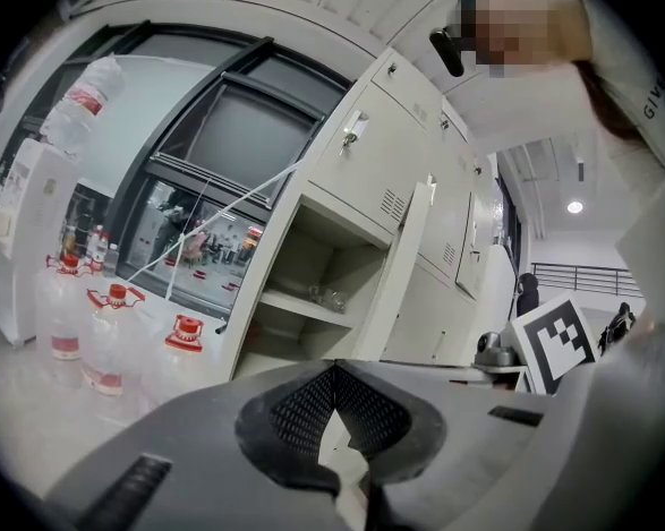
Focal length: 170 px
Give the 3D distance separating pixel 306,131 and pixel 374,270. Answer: ~124 cm
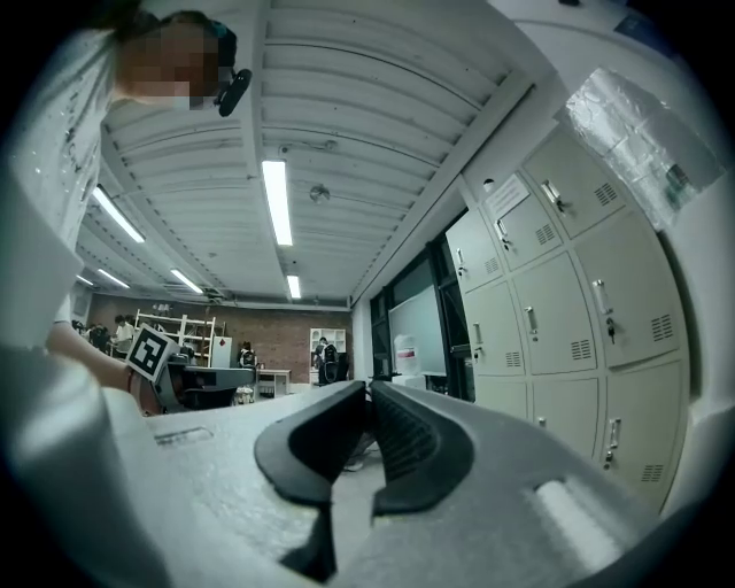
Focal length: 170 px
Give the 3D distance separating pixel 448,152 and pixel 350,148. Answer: ~101 cm
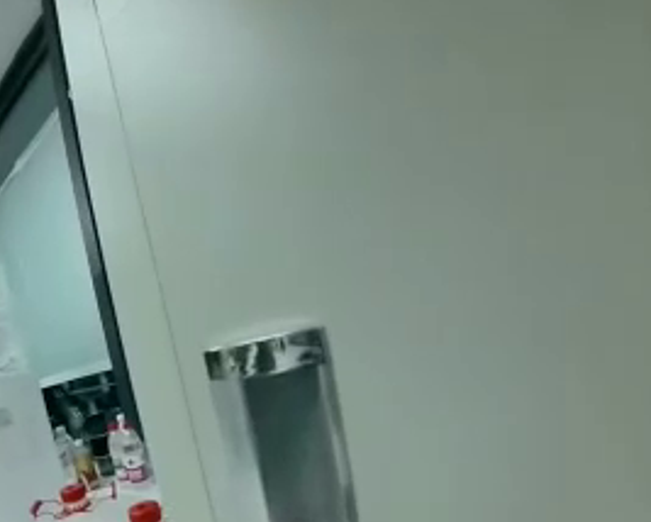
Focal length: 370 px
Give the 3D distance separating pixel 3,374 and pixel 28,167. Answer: ~130 cm
